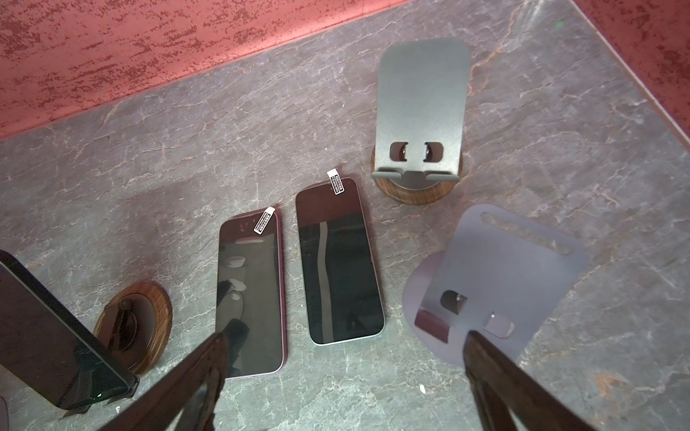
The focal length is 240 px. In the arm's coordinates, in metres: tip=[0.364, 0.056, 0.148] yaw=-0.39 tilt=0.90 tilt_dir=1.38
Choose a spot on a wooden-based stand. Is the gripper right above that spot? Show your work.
Wooden-based stand: at (132, 327)
Going straight down, the gripper lands at: (374, 332)
Gap right in the image ≈ -0.249 m
Gap up in the image ≈ 0.005 m
Image right, in the arm's axes = (cos(yaw), sin(yaw)) = (cos(-0.39), sin(-0.39)) = (0.925, -0.380)
Image up, in the arm's axes = (-sin(yaw), cos(yaw)) = (0.380, 0.925)
Move = gap right · image right + gap up · image up = -0.249 · (0.925, -0.380) + 0.005 · (0.380, 0.925) = (-0.228, 0.099) m
Target = tip + move = (0.364, 0.056) + (-0.228, 0.099) = (0.136, 0.155) m
Length of the move = √((-0.228)² + 0.099²) = 0.249 m
Lined up (within 0.02 m)? 0.249 ≥ 0.02, so no
